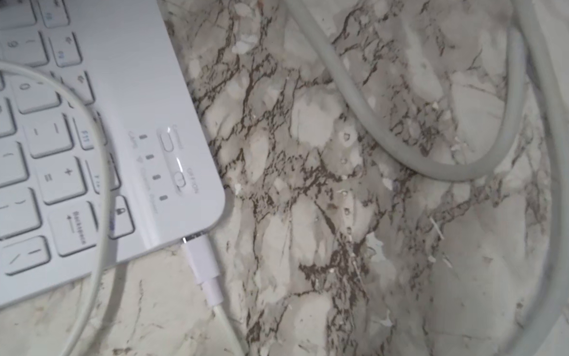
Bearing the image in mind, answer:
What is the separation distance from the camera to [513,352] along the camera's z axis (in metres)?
0.158

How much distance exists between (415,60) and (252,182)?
0.113 metres

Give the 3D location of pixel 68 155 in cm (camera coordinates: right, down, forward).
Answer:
(-8.0, -0.8, 10.9)

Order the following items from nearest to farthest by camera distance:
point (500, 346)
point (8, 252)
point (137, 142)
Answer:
point (8, 252)
point (137, 142)
point (500, 346)

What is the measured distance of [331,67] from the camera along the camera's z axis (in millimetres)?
162

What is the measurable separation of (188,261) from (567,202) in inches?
7.97

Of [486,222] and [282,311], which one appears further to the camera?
[486,222]

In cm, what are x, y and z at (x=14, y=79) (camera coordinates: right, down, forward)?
(-10.1, -3.4, 10.9)

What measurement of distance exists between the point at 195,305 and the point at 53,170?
0.070 metres

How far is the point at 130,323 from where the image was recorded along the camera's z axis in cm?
10.4

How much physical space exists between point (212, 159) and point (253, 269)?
0.147 feet

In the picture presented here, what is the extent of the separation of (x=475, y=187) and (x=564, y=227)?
2.15 inches

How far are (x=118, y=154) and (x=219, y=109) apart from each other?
0.153ft

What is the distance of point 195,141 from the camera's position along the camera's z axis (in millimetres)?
130

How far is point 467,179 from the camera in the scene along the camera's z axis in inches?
6.94

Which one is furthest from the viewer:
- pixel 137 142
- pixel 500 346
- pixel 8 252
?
pixel 500 346

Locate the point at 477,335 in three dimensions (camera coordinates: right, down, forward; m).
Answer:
(0.085, 0.067, 0.154)

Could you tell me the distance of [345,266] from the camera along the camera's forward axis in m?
0.141

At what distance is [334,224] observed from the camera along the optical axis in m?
0.145

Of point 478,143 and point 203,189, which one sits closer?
point 203,189

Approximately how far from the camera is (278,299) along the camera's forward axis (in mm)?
127

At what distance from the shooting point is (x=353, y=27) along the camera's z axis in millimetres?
182
